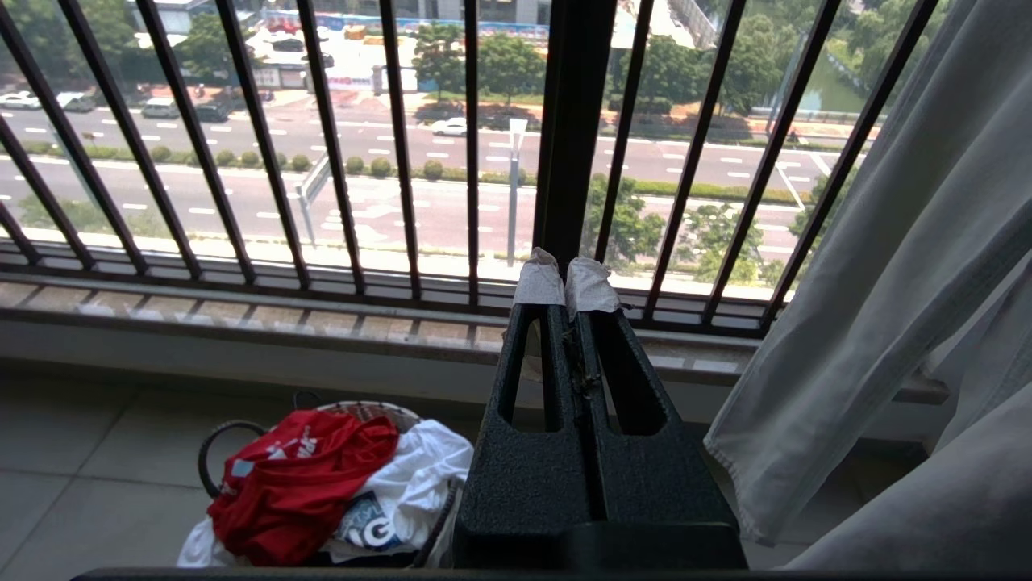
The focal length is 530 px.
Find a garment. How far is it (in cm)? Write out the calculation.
Location: (295, 474)
Endpoints: (253, 441), (343, 512)
Apparent size = sqrt((343 - 253)^2 + (512 - 441)^2) = 115 px
Real size ≈ 17.3 cm
Depth = focal length * real size / apparent size = 530 * 17.3 / 115 = 79.7 cm
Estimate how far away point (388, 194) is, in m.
1.026
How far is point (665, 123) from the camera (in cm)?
88.1
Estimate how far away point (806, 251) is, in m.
1.004
